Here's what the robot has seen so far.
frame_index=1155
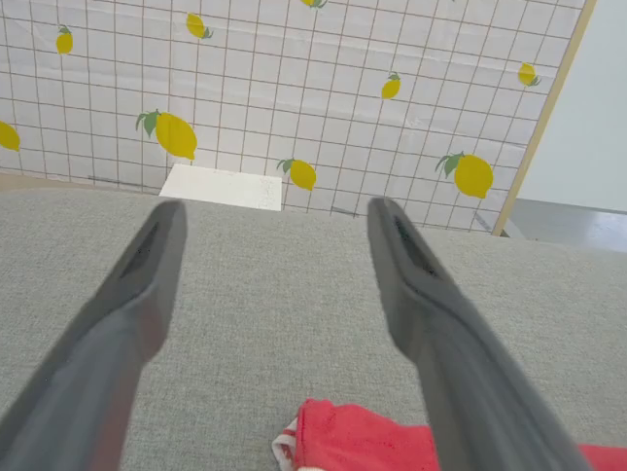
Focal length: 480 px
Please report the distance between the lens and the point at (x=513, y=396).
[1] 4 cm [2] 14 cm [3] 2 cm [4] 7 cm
4
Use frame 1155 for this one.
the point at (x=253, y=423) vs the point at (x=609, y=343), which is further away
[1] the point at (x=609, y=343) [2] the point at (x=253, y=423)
1
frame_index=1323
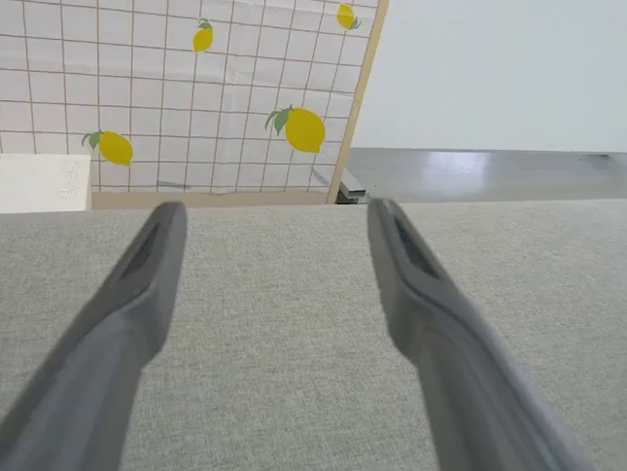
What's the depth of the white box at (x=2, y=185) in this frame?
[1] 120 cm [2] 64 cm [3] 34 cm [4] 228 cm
2
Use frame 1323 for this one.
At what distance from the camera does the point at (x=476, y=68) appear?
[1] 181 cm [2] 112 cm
2
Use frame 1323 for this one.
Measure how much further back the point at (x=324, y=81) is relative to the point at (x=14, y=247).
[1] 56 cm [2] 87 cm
1
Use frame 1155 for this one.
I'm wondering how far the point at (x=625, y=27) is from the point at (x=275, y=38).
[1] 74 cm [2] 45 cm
1
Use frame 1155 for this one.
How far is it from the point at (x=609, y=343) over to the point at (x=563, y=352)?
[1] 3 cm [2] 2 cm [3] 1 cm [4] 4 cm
4
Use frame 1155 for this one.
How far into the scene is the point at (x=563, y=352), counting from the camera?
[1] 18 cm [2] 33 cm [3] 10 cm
2
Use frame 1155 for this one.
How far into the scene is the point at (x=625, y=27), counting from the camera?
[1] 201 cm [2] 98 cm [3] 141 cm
2
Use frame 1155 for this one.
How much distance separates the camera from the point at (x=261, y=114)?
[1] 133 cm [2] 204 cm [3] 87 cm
3
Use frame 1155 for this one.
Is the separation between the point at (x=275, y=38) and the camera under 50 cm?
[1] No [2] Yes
1
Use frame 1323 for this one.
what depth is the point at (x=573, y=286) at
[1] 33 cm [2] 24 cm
1
